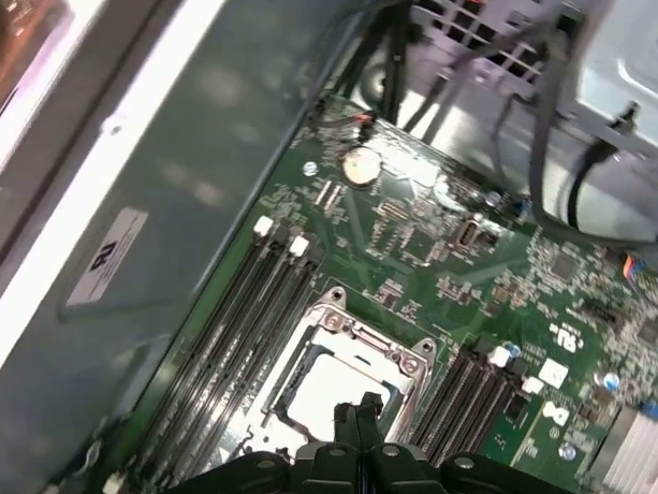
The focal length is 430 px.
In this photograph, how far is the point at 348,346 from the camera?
0.22 metres

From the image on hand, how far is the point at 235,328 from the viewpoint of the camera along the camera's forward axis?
0.23 m

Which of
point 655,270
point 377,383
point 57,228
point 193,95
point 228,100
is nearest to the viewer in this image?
point 57,228

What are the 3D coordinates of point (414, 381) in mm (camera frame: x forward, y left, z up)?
(222, -45, -71)

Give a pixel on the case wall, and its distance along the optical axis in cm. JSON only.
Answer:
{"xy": [149, 204], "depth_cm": 12.5}

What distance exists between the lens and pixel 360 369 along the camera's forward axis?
0.22 meters

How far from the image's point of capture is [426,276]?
0.23 metres

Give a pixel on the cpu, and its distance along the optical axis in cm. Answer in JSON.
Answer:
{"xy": [329, 391], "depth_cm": 21.8}

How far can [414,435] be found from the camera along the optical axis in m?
0.22

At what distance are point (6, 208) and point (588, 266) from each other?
0.837 feet

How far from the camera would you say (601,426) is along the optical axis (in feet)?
0.74

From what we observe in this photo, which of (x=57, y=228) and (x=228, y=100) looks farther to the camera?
(x=228, y=100)

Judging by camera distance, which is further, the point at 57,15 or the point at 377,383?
the point at 57,15

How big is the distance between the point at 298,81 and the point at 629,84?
0.13 meters

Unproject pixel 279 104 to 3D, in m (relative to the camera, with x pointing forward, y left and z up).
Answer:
(0.190, 0.022, 0.063)

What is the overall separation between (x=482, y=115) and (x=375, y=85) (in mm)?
66

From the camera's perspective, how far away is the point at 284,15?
0.14m

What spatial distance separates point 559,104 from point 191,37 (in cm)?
14.3

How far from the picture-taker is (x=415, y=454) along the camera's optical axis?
10.9 centimetres
